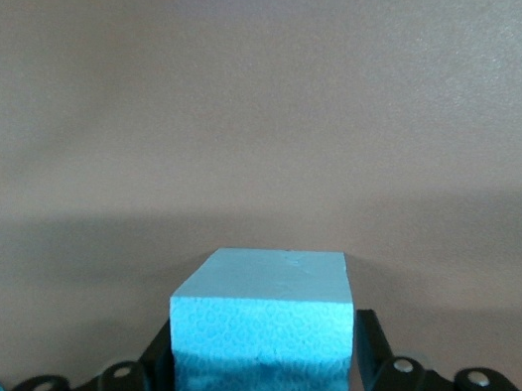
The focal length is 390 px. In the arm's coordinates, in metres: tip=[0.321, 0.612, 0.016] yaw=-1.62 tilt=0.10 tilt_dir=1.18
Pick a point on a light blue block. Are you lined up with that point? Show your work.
Light blue block: pixel (261, 320)
Spot straight below the gripper: (274, 322)
Offset right in the picture ≈ 0.002 m
Offset up in the picture ≈ 0.021 m
Picture right, in the arm's axes = (cos(yaw), sin(yaw)) = (cos(-1.62), sin(-1.62)) = (-0.049, -0.999)
Picture up, in the arm's axes = (-sin(yaw), cos(yaw)) = (0.999, -0.049)
Move = offset right × picture right + offset up × picture up = 0.002 × (-0.049, -0.999) + 0.021 × (0.999, -0.049) = (0.021, -0.003) m
Goal = tip + move = (0.321, 0.612) + (0.021, -0.003) = (0.342, 0.609) m
Distance to move = √(0.021² + (-0.003)²) = 0.021 m
Lined up (within 0.02 m)? 0.021 ≥ 0.02, so no
